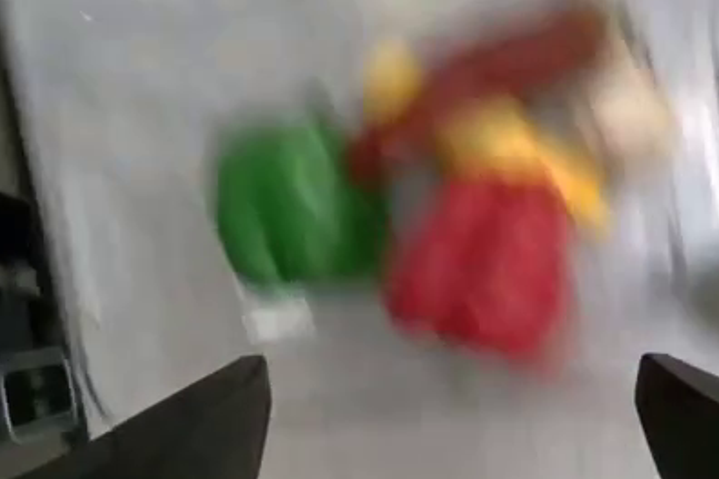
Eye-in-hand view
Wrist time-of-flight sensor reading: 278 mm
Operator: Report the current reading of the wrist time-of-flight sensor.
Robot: The wrist time-of-flight sensor reads 278 mm.
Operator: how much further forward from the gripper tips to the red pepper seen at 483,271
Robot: 9.4 centimetres
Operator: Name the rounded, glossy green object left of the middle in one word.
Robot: Pepper
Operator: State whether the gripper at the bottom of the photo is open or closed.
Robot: open
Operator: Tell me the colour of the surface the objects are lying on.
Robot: The surface is light grey.
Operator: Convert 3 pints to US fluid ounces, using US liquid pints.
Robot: 48 fluid ounces
